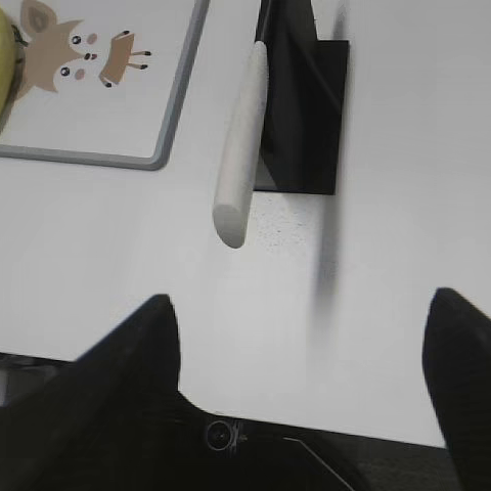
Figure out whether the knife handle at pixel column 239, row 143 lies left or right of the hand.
left
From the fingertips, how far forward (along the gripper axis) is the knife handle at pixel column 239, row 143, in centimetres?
18.8
